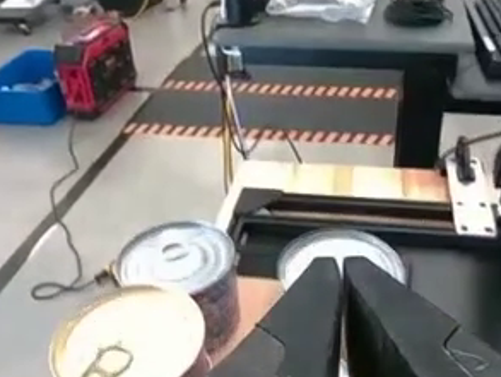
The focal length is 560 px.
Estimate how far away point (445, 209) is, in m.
0.791
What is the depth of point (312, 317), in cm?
7.7
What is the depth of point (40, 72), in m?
3.020
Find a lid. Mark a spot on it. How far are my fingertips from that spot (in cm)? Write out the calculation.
Where the fingertips would meet: pixel (341, 278), depth ≈ 11.0 cm
Lid: pixel (127, 347), depth ≈ 31.0 cm
Ahead = object depth − fingertip depth = 31.0 − 11.0 = 20.0 cm
Right of the fingertips ≈ -10.2 cm
Down from the fingertips ≈ 7.4 cm
Straight-line distance = √(ahead² + right² + down²) = √(20.0² + (-10.2)² + 7.4²) = 23.6 cm
